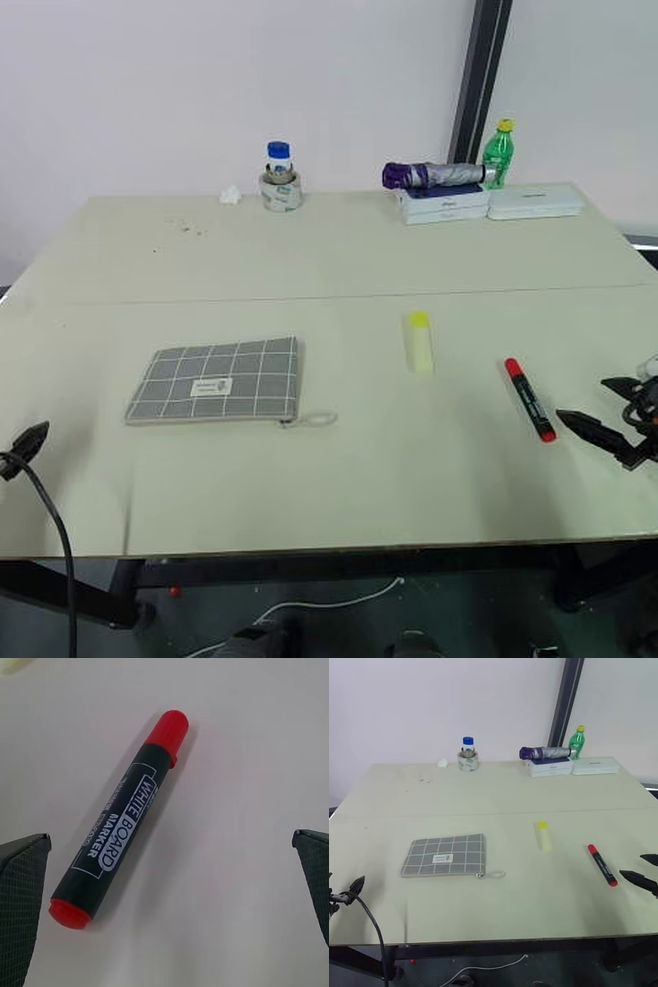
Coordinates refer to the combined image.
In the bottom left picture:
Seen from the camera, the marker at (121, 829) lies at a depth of 16 centimeters.
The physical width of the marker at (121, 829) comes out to 2 centimeters.
